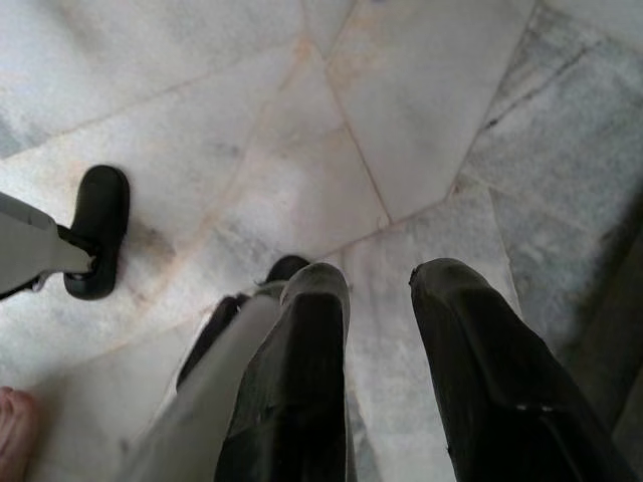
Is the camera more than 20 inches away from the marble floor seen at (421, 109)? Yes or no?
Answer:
yes
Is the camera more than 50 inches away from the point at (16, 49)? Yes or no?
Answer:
no
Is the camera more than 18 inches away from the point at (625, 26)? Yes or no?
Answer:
yes
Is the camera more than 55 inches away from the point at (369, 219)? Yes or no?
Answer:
no
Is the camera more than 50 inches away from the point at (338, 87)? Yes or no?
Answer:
no
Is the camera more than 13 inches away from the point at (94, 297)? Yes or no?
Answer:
yes
